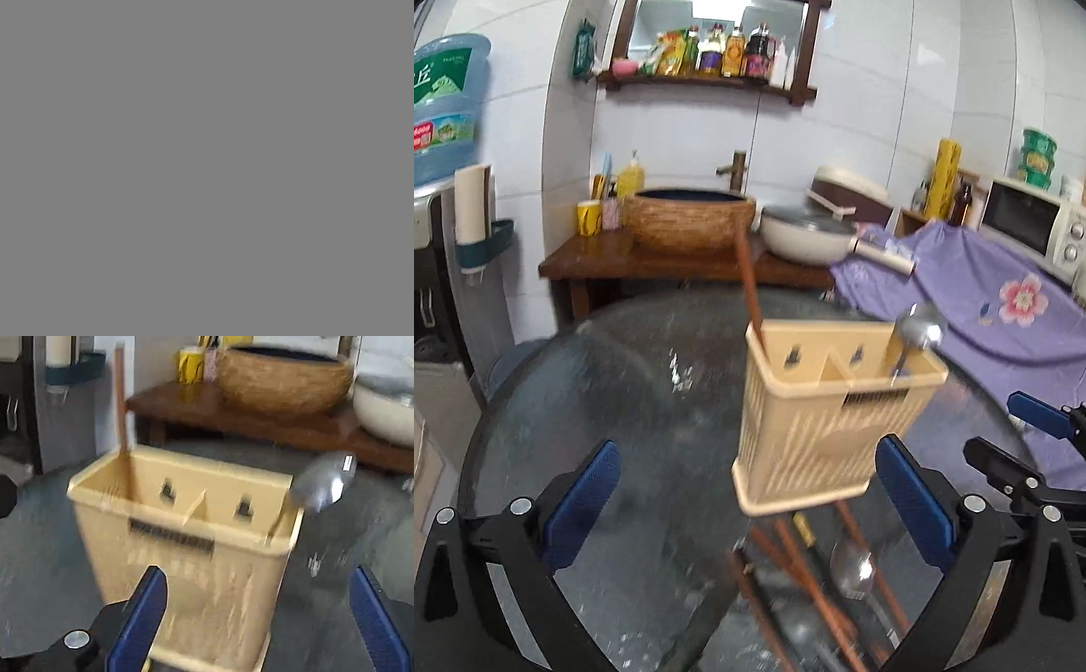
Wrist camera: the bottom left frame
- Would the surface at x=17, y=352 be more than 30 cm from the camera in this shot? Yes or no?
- yes
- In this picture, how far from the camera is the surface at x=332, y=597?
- Its depth is about 34.0 cm.
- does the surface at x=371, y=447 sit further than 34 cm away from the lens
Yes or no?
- yes
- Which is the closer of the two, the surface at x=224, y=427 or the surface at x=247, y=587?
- Pretty sure it's the surface at x=247, y=587.
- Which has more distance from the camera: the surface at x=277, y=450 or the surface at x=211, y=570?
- It would be the surface at x=277, y=450.
